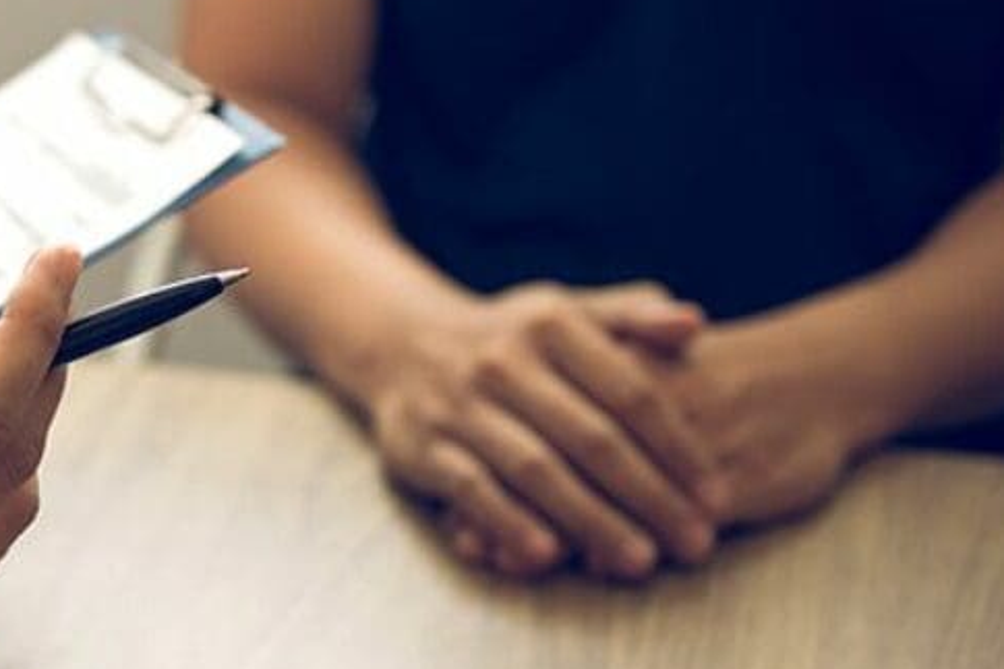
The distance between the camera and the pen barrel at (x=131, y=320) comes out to 78.2 cm.
